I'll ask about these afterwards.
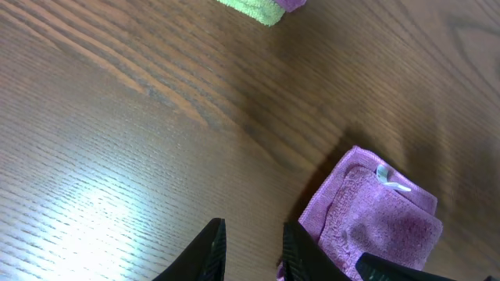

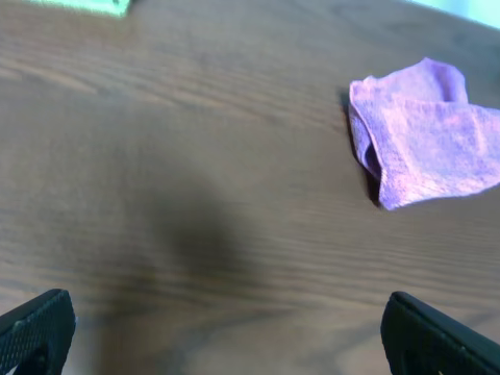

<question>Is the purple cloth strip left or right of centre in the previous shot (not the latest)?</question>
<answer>right</answer>
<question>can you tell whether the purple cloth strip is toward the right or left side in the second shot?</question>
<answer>right</answer>
